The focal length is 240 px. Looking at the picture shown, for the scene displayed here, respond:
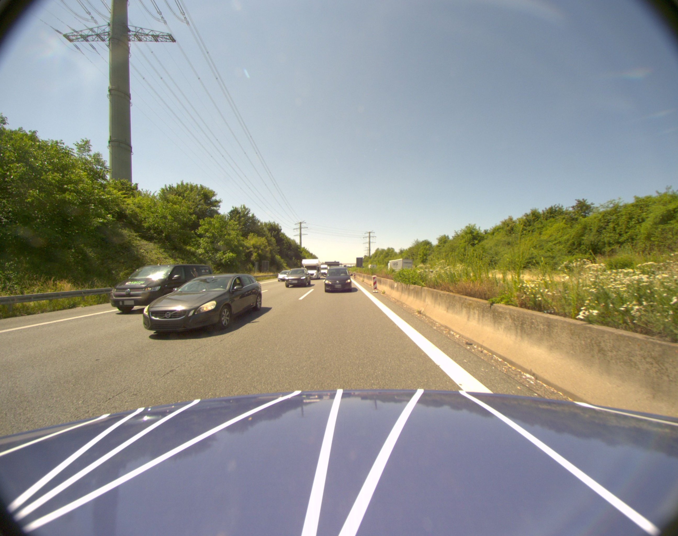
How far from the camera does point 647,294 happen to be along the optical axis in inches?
103

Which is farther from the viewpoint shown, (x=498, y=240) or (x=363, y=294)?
(x=498, y=240)

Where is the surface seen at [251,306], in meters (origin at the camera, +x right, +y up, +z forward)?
(-3.04, -1.22, 8.16)

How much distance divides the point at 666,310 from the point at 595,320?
2.79ft

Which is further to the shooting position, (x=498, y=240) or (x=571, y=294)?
(x=498, y=240)

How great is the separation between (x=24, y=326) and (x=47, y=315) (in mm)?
2863

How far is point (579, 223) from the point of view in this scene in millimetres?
26304

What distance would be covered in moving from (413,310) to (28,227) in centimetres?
2254

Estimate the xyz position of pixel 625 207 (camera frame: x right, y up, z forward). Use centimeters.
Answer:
(2854, 635, 2379)

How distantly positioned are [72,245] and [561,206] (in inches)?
2105

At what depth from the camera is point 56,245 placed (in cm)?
1664

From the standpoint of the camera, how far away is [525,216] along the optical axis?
38116 mm

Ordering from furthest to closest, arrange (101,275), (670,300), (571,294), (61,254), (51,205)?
(101,275) → (61,254) → (51,205) → (571,294) → (670,300)

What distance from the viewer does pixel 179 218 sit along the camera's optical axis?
29.7 m

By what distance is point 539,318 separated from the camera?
3.53 m

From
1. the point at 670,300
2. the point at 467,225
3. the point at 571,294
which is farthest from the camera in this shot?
the point at 467,225

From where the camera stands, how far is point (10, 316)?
30.3 feet

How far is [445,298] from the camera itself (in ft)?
19.6

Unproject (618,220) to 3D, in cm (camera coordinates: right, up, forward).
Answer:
(2805, 506, 2399)

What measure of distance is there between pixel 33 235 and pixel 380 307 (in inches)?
771

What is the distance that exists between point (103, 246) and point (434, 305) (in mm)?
26117

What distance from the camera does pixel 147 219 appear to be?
26342 millimetres

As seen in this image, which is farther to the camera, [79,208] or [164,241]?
[164,241]
